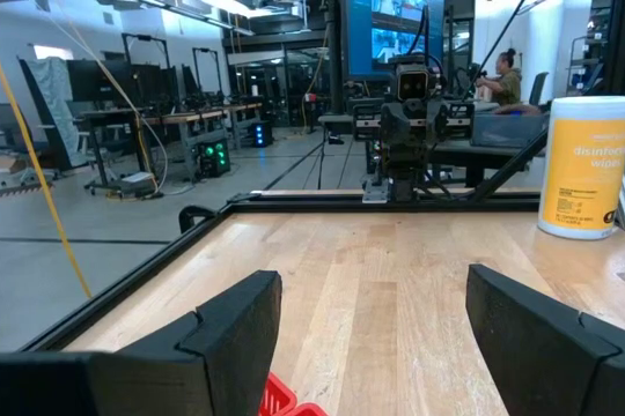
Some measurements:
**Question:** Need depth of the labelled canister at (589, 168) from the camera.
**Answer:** 0.545 meters.

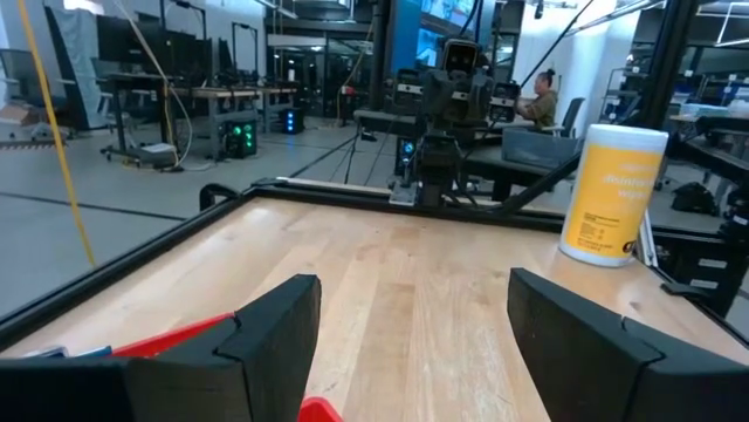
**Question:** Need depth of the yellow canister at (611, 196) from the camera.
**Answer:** 0.562 meters.

